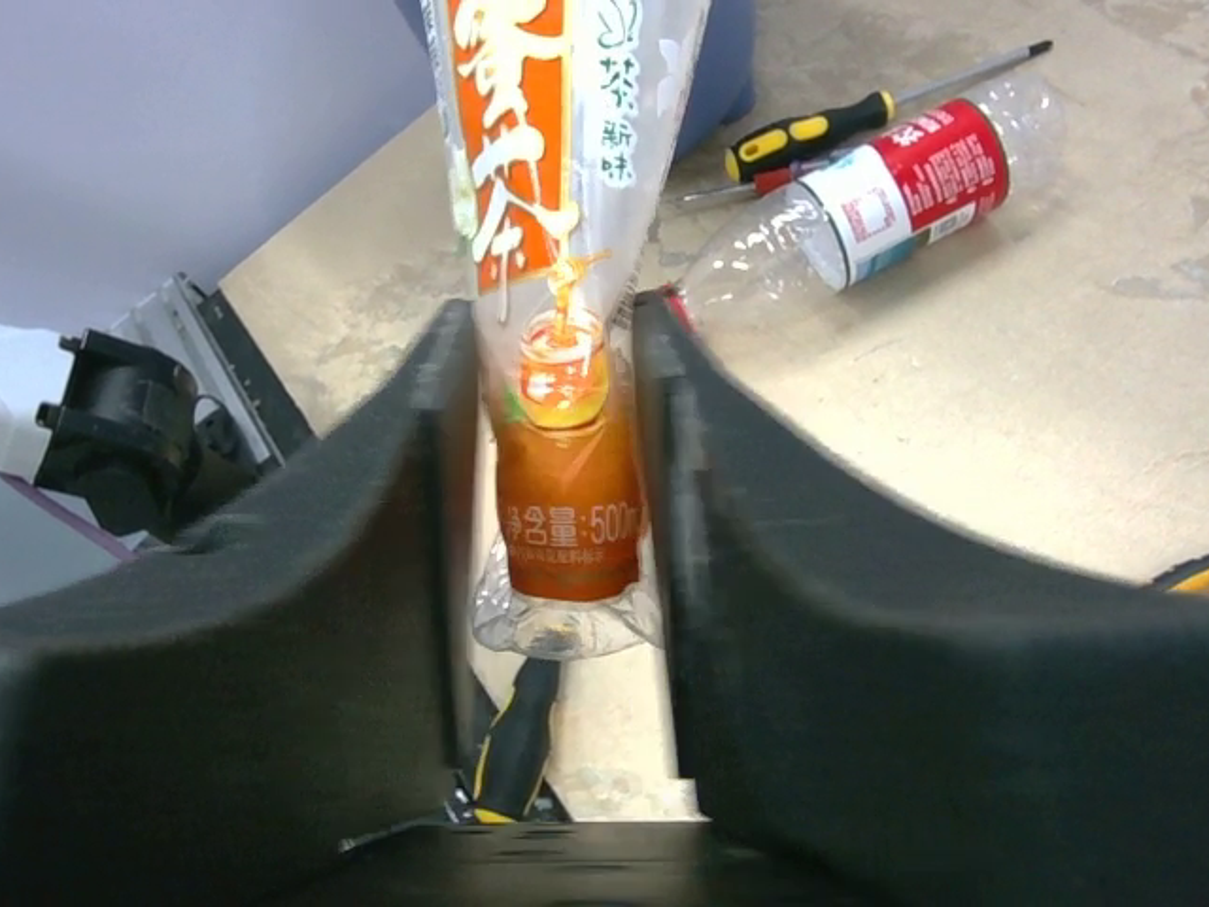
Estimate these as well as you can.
| width across the red label at (941,152) (cm) | 4.9 |
| the bottle at (847,222) measured width (cm) | 5.6 |
| the bottle at (847,222) major axis length (cm) | 19.8 |
